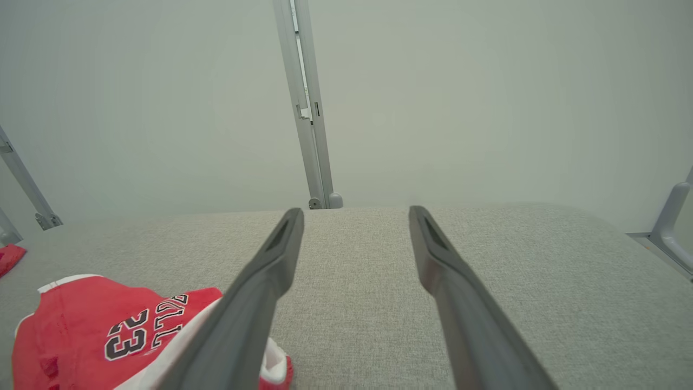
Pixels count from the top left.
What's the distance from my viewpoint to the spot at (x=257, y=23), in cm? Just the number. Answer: 59.4
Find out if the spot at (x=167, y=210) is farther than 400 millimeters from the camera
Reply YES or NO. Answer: YES
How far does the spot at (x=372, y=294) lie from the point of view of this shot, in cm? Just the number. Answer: 27.1
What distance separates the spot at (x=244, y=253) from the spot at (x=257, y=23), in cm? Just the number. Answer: 52.9
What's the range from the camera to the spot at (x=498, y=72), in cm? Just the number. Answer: 59.5
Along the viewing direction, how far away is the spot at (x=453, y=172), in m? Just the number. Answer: 0.712
